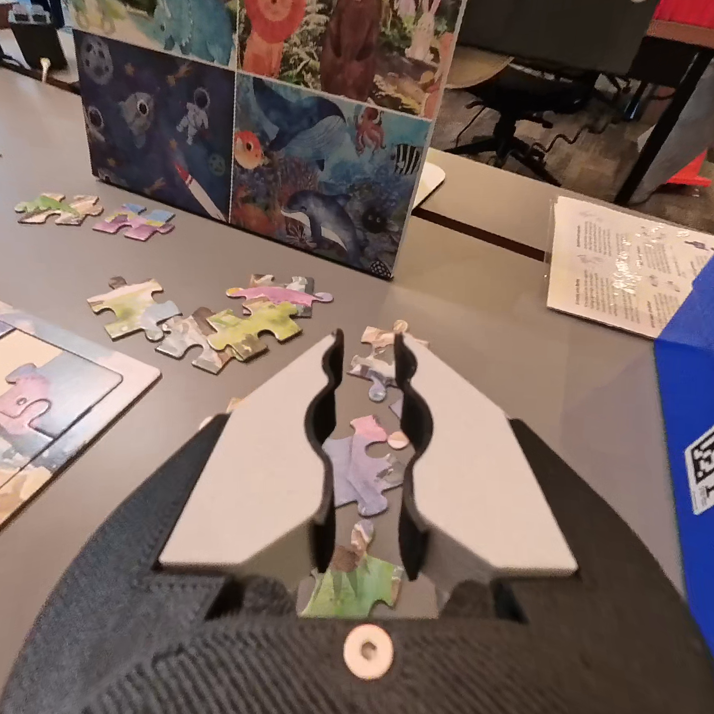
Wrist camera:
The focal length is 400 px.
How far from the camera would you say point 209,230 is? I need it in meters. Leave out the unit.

0.356

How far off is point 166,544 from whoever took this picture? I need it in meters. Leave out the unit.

0.066

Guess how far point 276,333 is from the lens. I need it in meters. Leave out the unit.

0.274

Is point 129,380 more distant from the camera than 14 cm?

Yes

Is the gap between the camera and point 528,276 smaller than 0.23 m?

No

